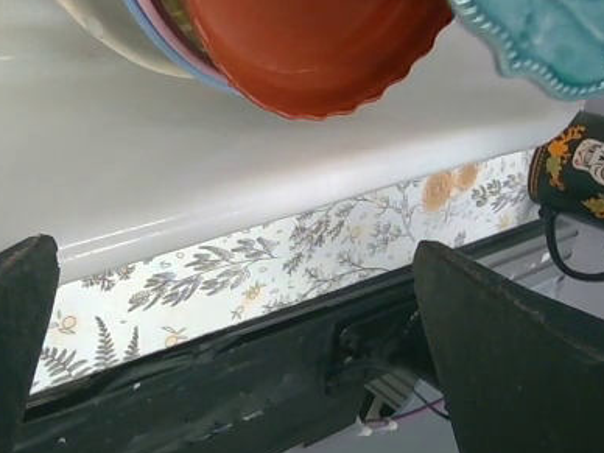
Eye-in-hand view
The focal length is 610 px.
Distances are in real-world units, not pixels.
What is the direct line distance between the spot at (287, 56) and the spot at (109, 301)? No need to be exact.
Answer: It's about 176 mm.
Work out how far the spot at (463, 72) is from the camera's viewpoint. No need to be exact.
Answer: Around 334 mm.
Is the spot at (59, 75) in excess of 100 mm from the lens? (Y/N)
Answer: Y.
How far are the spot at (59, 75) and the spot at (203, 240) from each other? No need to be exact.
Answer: It's about 118 mm.
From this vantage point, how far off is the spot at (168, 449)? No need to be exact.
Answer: That's 410 mm.
